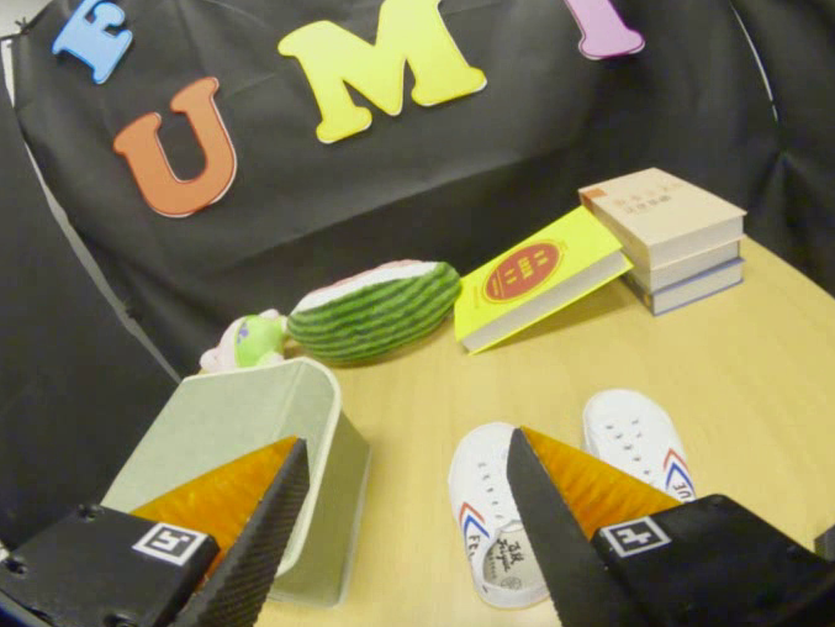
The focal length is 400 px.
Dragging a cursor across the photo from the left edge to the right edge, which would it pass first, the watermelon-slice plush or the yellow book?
the watermelon-slice plush
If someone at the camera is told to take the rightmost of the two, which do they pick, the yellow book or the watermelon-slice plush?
the yellow book
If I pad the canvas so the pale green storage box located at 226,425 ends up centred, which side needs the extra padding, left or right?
left
